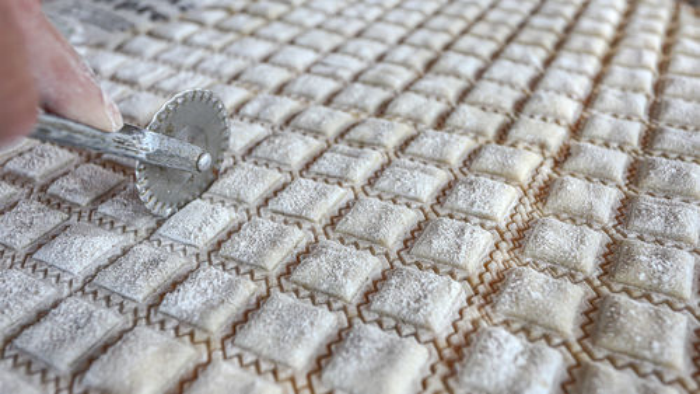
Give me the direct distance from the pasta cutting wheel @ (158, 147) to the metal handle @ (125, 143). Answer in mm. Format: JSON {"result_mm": 11}
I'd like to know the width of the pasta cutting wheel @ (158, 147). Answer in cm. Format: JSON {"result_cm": 3}
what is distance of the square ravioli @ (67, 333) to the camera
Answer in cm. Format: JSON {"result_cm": 22}
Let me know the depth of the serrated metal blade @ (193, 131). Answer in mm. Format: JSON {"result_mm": 251}
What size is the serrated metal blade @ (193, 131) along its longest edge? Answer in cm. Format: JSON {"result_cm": 4}
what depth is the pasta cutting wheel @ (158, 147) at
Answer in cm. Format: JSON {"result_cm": 23}
